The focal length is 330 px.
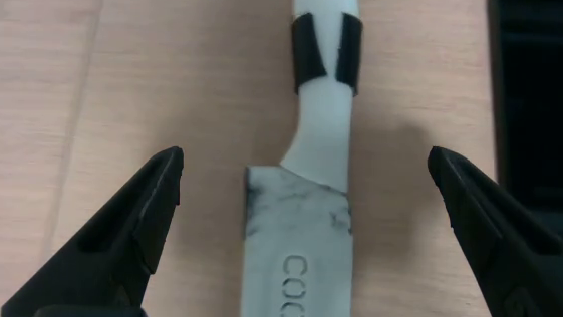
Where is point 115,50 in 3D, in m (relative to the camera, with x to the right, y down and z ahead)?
(-0.088, -0.058, 0.175)

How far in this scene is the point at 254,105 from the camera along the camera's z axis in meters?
0.166

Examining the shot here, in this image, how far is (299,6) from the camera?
16.3 cm

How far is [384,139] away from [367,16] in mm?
72

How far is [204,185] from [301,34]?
8.5 centimetres

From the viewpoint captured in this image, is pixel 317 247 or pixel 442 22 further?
pixel 442 22

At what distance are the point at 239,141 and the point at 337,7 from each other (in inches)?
3.15

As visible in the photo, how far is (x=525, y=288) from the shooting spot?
0.073 meters

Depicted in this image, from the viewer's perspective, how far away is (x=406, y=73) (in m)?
0.171

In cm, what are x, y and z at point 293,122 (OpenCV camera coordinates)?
(0.6, -1.8, 16.3)

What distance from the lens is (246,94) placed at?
168mm

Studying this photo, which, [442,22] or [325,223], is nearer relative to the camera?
[325,223]

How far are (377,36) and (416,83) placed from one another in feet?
0.110

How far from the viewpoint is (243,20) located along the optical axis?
18.0cm

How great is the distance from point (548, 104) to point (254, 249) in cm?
16.4

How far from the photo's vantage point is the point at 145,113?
0.542 ft

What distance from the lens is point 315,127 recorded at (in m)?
0.144

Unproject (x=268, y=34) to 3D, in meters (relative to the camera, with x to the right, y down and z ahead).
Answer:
(-0.007, -0.067, 0.177)

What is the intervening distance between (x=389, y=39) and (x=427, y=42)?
0.066 ft

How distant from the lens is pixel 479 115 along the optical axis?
165 mm
